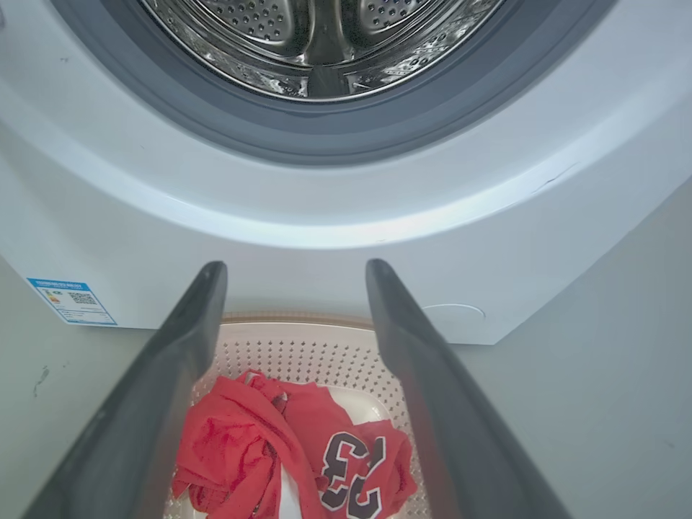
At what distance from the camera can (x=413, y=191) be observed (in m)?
0.31

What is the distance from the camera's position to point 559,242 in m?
0.34

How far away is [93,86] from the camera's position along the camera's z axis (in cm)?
21.5

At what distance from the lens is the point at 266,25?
0.53 m

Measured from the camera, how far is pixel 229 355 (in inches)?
16.02

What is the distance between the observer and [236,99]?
278mm

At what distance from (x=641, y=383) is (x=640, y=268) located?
255mm

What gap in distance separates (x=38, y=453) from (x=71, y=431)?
0.139 ft

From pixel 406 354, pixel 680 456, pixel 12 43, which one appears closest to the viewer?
pixel 406 354

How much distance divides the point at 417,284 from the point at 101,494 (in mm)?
354

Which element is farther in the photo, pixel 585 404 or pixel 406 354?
pixel 585 404

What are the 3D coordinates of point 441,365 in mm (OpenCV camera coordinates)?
(19, 21, 74)

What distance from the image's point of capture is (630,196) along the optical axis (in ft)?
0.98

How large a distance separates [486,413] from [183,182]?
0.944 ft

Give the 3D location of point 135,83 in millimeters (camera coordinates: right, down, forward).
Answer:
(-141, -118, 216)

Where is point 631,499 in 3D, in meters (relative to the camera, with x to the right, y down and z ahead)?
(0.358, 0.302, 0.469)

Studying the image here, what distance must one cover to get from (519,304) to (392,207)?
22.0cm

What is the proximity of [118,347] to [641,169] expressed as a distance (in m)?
0.60

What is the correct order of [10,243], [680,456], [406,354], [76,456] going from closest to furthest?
1. [76,456]
2. [406,354]
3. [10,243]
4. [680,456]

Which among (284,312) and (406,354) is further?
(284,312)

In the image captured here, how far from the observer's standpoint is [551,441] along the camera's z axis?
49.8cm

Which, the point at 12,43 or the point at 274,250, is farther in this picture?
the point at 274,250

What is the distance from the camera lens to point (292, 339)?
39.9 centimetres
